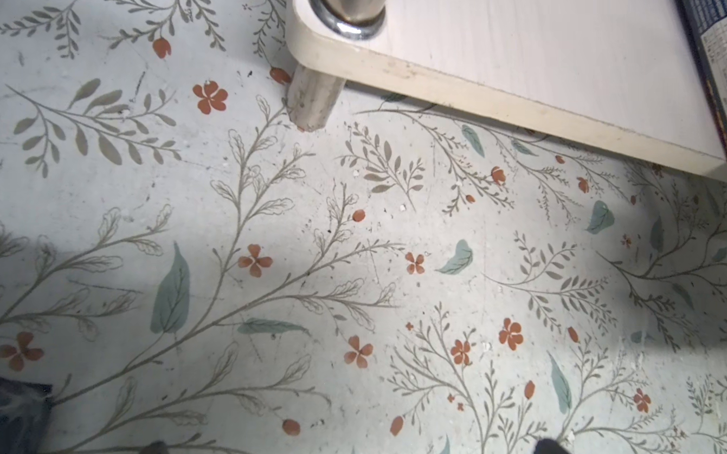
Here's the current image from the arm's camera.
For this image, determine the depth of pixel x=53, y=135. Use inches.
~5.8 inches
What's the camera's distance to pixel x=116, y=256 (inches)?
~5.6 inches
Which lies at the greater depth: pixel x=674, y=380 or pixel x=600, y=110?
pixel x=674, y=380
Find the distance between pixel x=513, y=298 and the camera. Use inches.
~8.4 inches
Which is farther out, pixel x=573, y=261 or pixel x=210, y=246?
pixel x=573, y=261
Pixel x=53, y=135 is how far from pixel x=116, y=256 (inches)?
~2.1 inches
